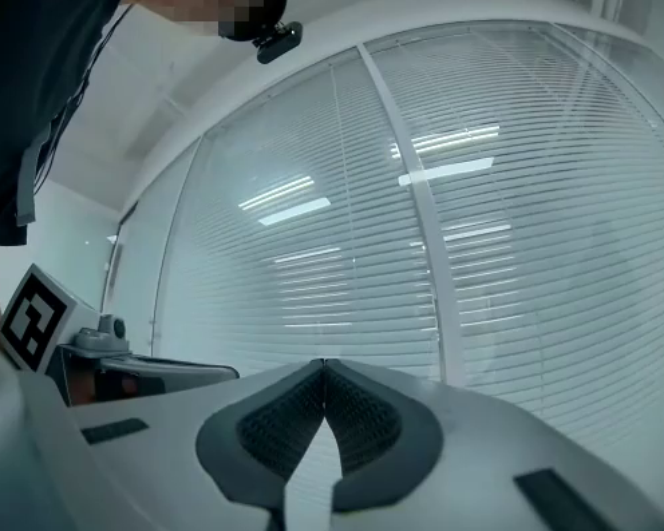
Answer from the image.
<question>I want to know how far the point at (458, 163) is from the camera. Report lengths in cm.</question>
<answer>34.4 cm</answer>
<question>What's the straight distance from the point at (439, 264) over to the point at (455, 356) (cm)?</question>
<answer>15.1 cm</answer>
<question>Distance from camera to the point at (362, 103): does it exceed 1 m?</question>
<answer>no</answer>
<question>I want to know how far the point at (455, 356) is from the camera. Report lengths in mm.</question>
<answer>277 mm</answer>
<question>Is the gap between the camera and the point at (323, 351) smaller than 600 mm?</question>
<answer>yes</answer>
